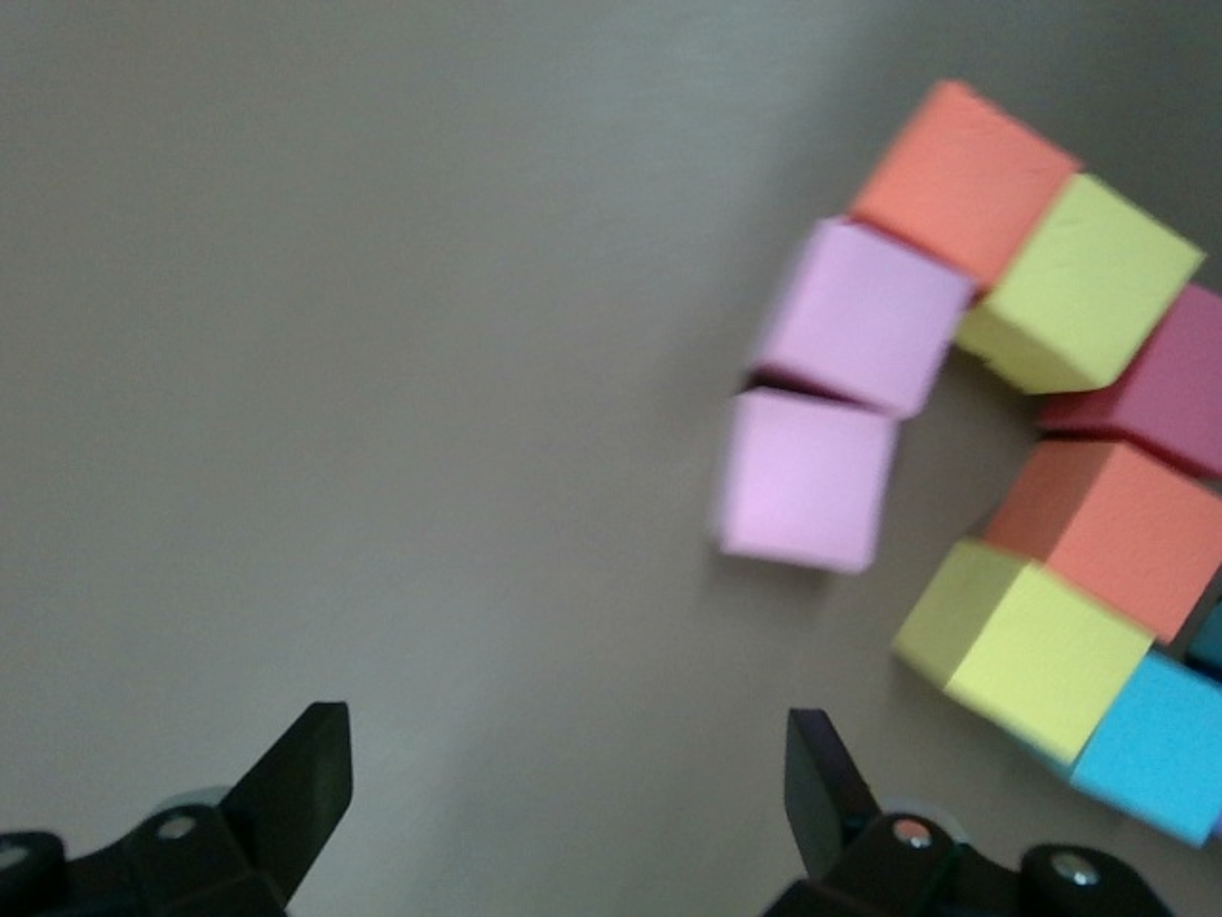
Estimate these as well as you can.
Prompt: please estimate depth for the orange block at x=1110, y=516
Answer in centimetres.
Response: 28 cm

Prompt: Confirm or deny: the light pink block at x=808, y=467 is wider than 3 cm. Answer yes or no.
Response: Yes

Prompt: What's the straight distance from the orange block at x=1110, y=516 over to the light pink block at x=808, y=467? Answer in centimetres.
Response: 12 cm

